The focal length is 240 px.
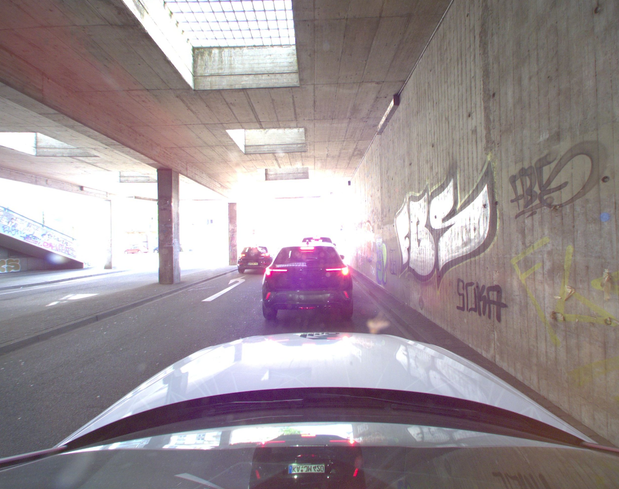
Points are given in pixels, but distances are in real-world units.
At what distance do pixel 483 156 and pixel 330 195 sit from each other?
14.1 metres

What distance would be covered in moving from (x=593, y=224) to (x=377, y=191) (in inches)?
239

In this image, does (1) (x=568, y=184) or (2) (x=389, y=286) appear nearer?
(1) (x=568, y=184)

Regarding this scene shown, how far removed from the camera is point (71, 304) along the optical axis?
5924 mm

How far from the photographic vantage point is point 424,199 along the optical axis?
14.6ft

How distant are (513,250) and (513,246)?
2.0 inches

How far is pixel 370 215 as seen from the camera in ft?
29.1

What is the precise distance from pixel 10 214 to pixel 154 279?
868cm

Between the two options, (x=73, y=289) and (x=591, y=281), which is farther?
(x=73, y=289)

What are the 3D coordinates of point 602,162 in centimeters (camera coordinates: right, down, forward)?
(209, -58, 164)

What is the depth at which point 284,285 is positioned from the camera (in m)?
4.58

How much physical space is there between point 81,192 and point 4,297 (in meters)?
8.42

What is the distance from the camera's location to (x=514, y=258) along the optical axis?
2422 millimetres

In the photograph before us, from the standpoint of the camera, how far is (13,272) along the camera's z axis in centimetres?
1401

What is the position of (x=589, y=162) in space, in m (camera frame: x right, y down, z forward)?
(2.09, -0.61, 1.72)

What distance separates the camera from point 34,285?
425 inches

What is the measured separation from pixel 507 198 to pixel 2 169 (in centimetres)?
1733

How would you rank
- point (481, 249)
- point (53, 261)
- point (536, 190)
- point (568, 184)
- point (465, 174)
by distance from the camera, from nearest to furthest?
1. point (568, 184)
2. point (536, 190)
3. point (481, 249)
4. point (465, 174)
5. point (53, 261)

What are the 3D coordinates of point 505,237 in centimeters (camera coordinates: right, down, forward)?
(211, -7, 253)

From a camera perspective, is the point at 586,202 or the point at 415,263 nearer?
the point at 586,202

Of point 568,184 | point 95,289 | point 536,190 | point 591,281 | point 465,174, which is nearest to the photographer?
point 591,281

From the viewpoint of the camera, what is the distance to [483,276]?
2889 mm

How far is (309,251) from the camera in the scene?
4.90 metres
